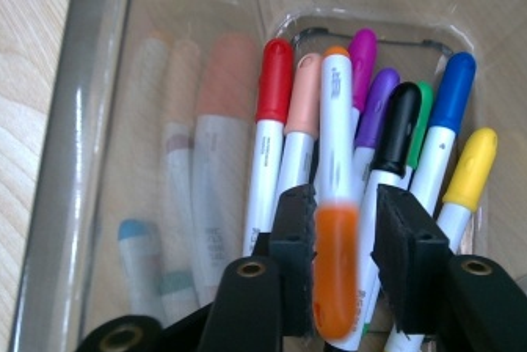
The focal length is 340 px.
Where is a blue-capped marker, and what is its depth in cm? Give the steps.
Pixel: (449, 106)
Edge pixels: (428, 127), (455, 135)
Apparent size = √((455 - 428)² + (135 - 127)²) = 28 px
Actual size ≈ 1.5 cm
Distance = focal length · actual size / apparent size = 340 · 1.5 / 28 = 18.2 cm
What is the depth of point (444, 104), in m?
0.178
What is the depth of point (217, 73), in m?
0.192
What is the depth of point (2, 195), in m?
0.173
